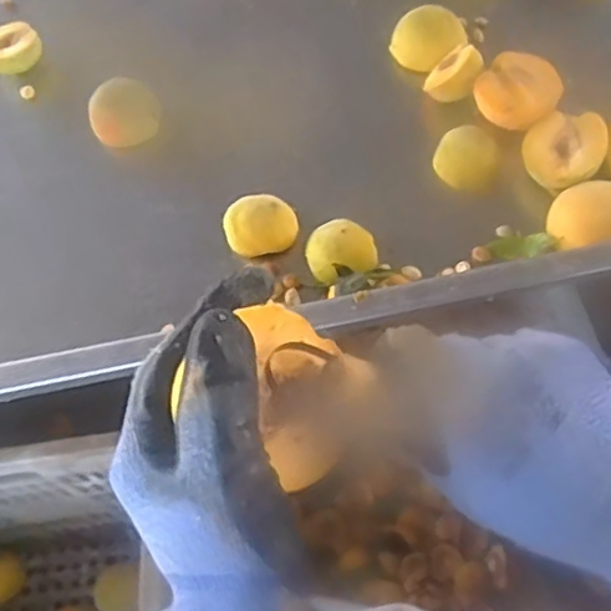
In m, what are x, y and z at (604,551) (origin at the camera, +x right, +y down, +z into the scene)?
(0.110, 0.091, 0.250)

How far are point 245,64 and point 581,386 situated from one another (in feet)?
1.896

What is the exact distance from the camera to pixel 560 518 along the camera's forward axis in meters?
0.254

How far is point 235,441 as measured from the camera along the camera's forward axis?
24.6 centimetres

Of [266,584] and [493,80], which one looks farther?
[493,80]

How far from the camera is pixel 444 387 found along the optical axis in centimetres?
26.6

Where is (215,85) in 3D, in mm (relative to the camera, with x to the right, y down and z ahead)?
(-88, -225, 761)

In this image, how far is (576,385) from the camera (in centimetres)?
26.8

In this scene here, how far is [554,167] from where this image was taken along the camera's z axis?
572 millimetres

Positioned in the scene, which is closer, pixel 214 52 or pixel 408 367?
pixel 408 367

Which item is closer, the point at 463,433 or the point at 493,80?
the point at 463,433

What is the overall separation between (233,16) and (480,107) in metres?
0.296

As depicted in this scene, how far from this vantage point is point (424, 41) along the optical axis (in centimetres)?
66.2

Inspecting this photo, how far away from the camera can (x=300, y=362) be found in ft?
0.941

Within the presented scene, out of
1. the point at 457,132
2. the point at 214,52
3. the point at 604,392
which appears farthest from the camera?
the point at 214,52

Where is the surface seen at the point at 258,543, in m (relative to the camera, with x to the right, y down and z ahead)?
(-0.015, 0.081, 0.247)

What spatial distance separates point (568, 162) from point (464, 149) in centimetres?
8.5

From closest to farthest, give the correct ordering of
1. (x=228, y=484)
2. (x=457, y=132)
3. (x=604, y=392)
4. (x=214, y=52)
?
1. (x=228, y=484)
2. (x=604, y=392)
3. (x=457, y=132)
4. (x=214, y=52)

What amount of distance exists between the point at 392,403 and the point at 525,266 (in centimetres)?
27.1

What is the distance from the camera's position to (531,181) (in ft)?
1.916

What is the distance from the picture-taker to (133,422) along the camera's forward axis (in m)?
0.272

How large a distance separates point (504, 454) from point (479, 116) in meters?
0.426
